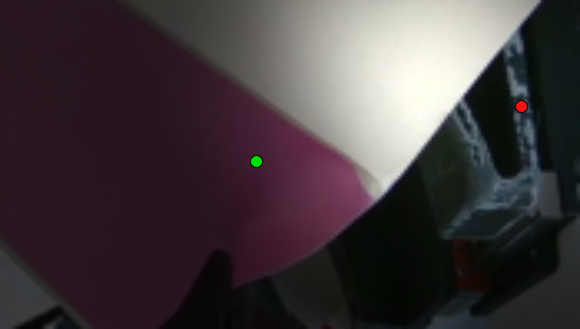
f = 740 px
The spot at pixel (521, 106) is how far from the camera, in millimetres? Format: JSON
{"estimate_mm": 127}
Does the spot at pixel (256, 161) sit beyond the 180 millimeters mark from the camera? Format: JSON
{"estimate": false}
